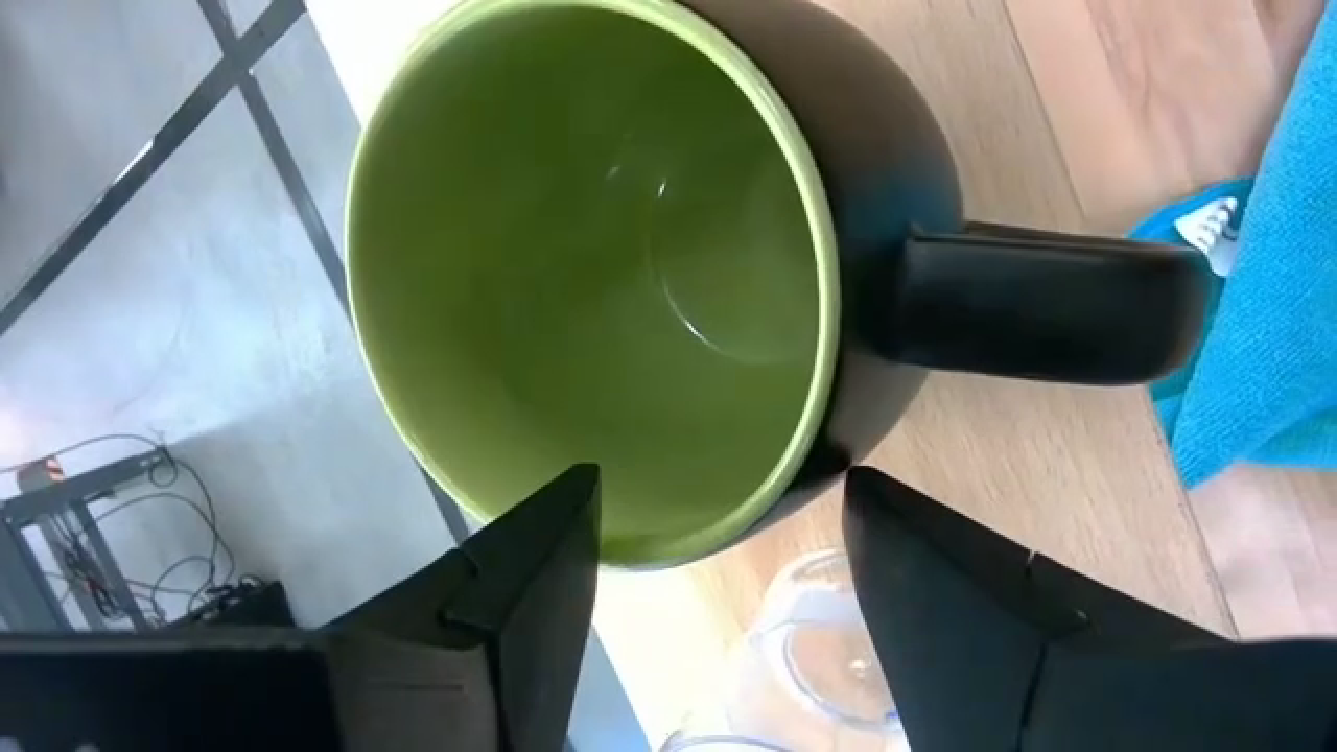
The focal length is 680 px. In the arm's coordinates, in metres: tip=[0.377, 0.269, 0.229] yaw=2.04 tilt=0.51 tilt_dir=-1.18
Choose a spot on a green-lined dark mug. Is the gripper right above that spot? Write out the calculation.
Green-lined dark mug: pixel (675, 270)
Spot straight below the gripper: (735, 499)
Gap right in the picture ≈ -0.038 m
Gap up in the picture ≈ 0.028 m
Picture right, in the arm's axes = (cos(yaw), sin(yaw)) = (cos(2.04), sin(2.04)) = (-0.452, 0.892)
Picture up, in the arm's axes = (-sin(yaw), cos(yaw)) = (-0.892, -0.452)
Move = gap right × picture right + gap up × picture up = -0.038 × (-0.452, 0.892) + 0.028 × (-0.892, -0.452) = (-0.008, -0.047) m
Goal = tip + move = (0.377, 0.269) + (-0.008, -0.047) = (0.369, 0.222) m
Distance to move = √((-0.008)² + (-0.047)²) = 0.048 m
Lined up (within 0.02 m)? 0.048 ≥ 0.02, so no
